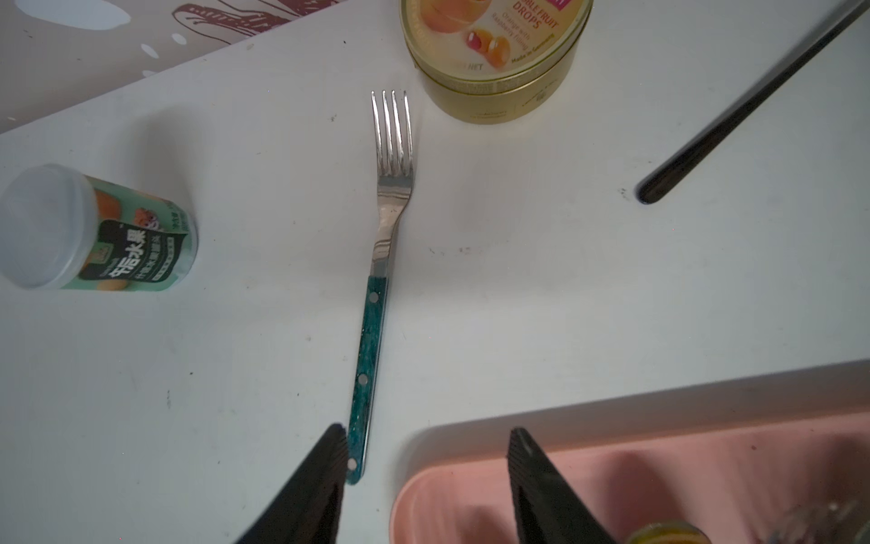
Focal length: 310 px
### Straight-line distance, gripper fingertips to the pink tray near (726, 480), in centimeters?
15.4 cm

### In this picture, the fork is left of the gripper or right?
Left

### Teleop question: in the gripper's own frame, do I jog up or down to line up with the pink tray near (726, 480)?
Down

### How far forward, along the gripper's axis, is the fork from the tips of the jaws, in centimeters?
14.5 cm

